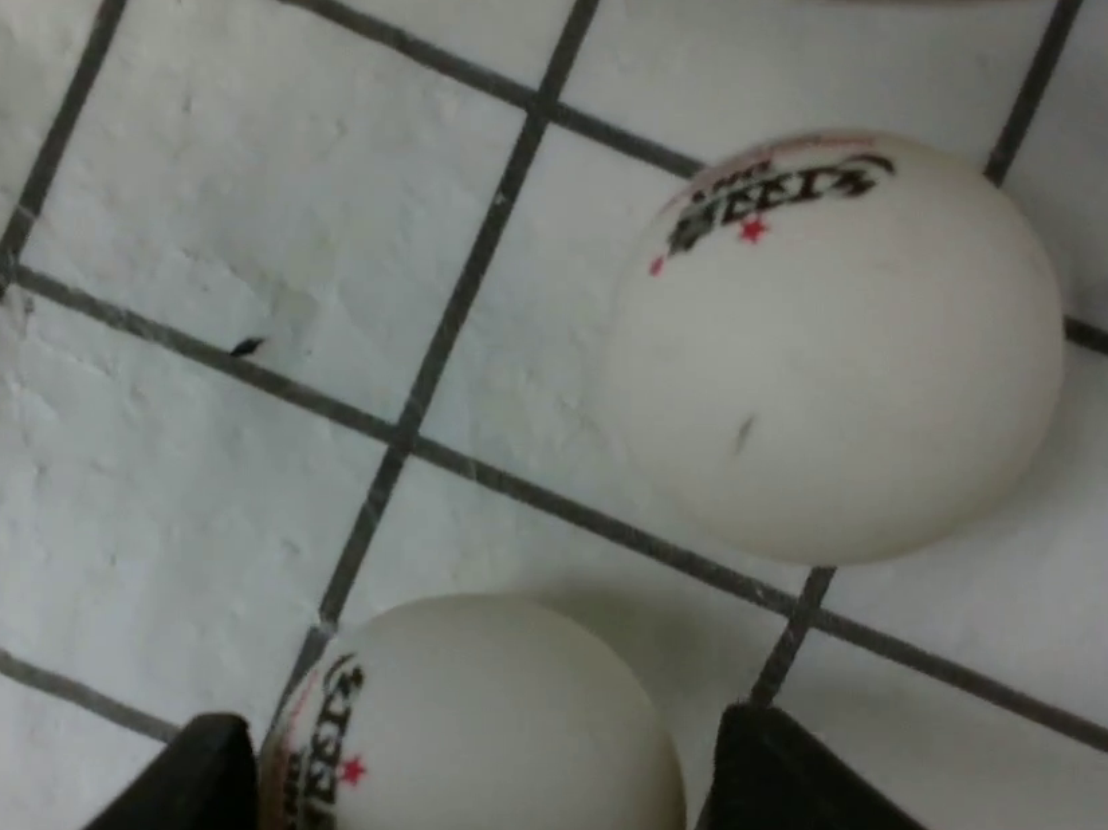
<question>What would you say the width of the ball at <831, 361> is?
a. 0.062 meters
b. 0.038 meters</question>
<answer>b. 0.038 meters</answer>
